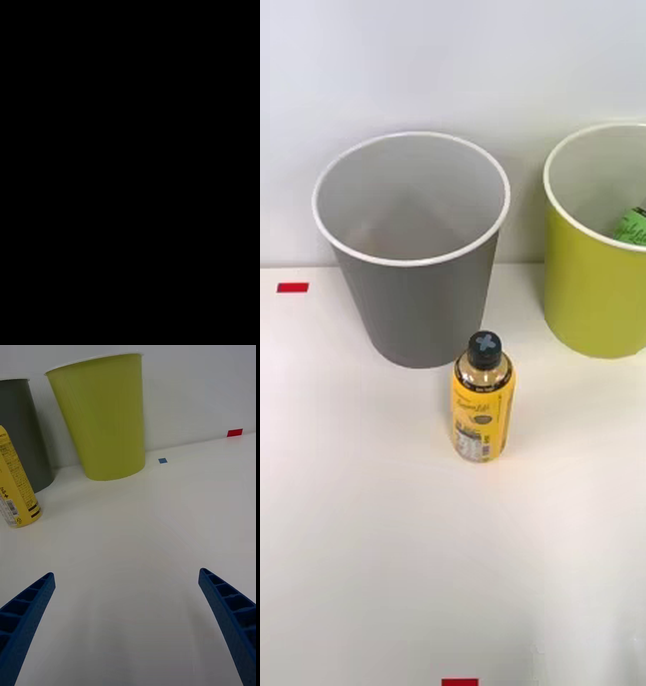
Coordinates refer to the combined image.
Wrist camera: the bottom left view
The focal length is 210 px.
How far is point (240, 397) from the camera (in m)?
0.575
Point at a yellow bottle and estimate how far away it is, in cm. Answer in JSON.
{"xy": [16, 483], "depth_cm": 33.8}
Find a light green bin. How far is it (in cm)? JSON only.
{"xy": [104, 419], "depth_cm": 41.2}
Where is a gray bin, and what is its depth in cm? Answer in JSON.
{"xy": [21, 431], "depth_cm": 43.1}
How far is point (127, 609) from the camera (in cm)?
20.4
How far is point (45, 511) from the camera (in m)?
0.413
